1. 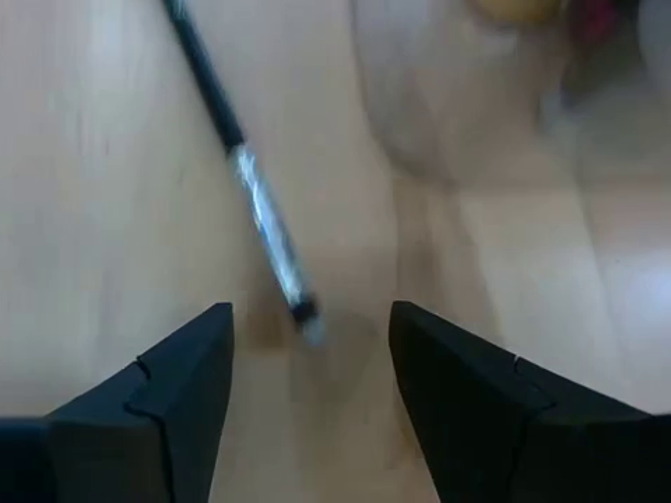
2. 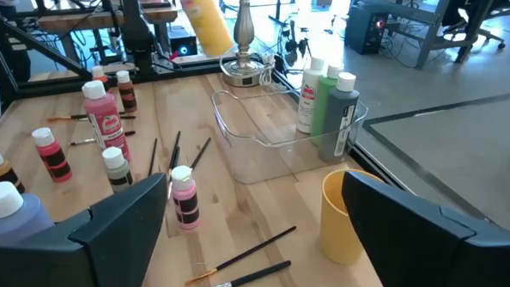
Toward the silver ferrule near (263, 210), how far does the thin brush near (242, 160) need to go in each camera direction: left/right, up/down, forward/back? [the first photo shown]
Right 6 millimeters / down 14 millimeters / back 3 millimeters.
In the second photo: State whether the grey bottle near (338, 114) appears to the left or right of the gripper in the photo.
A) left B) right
B
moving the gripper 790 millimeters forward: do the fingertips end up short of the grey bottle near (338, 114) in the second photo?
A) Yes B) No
B
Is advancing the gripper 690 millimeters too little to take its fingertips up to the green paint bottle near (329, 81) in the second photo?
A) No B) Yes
A
